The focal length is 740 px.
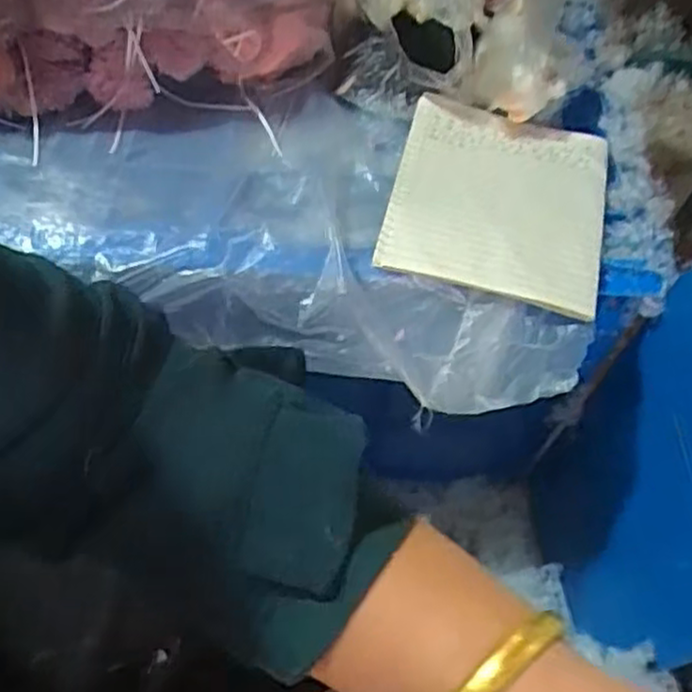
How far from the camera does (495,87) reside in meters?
0.643

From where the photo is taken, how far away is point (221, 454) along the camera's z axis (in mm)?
278

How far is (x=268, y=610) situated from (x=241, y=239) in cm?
36.8

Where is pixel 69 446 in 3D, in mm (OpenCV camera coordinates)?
(-100, 36, 261)

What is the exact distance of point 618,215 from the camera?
635 millimetres

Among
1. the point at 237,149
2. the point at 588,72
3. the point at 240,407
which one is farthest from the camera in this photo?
the point at 588,72

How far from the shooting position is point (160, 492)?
0.900 ft

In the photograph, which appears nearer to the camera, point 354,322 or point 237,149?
point 354,322

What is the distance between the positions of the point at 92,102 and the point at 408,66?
30.0 cm

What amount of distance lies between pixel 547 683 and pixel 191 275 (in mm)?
410

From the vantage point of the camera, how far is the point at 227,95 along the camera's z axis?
68.4 centimetres

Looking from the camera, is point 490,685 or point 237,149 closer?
point 490,685

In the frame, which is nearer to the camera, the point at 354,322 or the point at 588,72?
the point at 354,322

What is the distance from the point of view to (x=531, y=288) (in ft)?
1.879

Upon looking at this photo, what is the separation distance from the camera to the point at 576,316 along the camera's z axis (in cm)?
58.0

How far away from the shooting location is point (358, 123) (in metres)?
0.687

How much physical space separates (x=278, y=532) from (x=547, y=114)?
54.0cm

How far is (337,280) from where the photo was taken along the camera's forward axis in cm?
58.4

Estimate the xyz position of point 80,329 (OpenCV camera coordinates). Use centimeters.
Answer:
(-10.1, -0.6, 27.3)

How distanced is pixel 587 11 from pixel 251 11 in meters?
0.385

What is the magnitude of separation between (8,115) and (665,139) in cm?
123.2

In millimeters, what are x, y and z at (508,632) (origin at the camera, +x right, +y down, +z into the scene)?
(51, 91, 252)

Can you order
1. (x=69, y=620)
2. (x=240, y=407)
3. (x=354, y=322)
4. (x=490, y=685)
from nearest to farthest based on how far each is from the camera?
(x=490, y=685), (x=240, y=407), (x=69, y=620), (x=354, y=322)
